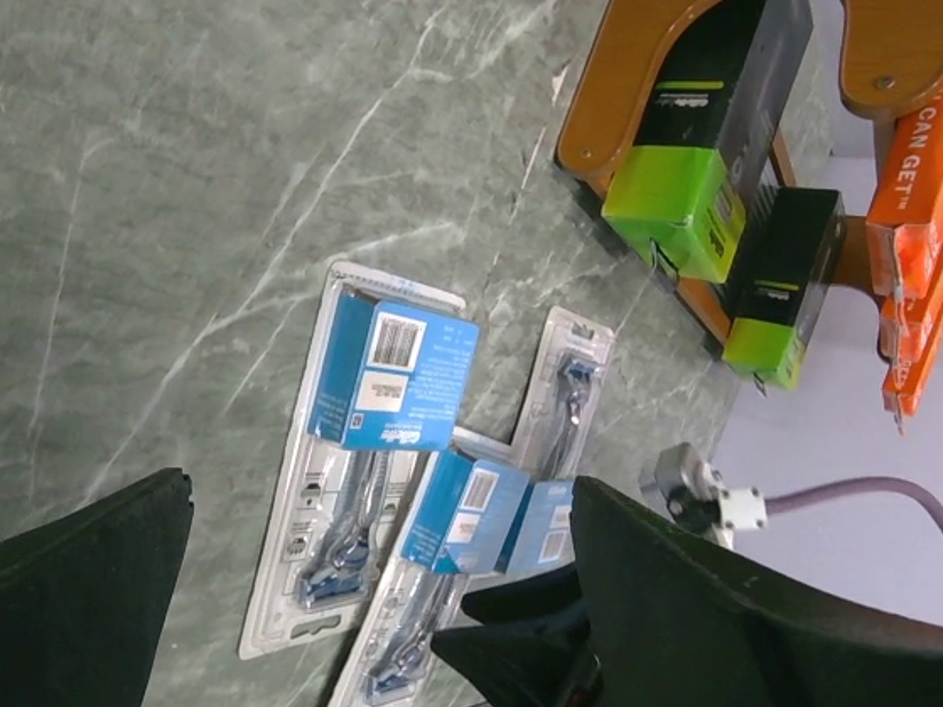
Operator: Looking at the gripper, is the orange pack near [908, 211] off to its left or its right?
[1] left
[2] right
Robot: 2
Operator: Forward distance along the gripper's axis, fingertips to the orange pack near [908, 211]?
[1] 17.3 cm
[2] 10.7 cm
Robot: 1
